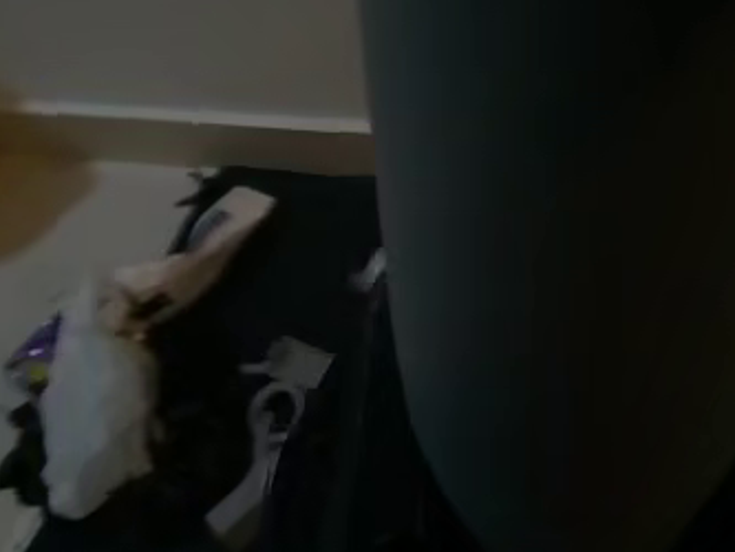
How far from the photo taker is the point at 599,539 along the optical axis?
65 mm

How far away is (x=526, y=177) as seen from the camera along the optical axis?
0.051 metres

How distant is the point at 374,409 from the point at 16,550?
804 millimetres

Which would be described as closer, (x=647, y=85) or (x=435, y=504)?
(x=647, y=85)

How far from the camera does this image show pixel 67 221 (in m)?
0.970

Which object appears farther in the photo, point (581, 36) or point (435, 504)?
point (435, 504)

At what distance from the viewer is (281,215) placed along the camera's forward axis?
884 millimetres

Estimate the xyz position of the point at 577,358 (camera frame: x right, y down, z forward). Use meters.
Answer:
(0.014, 0.005, 0.059)

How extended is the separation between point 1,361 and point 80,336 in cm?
18.6

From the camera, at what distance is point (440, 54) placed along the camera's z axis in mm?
50

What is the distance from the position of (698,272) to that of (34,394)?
82.3 cm

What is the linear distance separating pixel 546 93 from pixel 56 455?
2.386 ft

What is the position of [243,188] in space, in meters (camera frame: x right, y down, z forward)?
(-0.116, -0.084, 0.879)

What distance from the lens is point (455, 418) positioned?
0.207ft

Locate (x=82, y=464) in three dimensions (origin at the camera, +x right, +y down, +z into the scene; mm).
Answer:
(-207, 137, 713)

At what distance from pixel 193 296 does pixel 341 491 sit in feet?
2.618

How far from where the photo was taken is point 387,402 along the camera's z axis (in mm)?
71

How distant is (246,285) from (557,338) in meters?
0.806

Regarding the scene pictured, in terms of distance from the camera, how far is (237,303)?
848 millimetres

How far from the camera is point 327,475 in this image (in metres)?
0.068
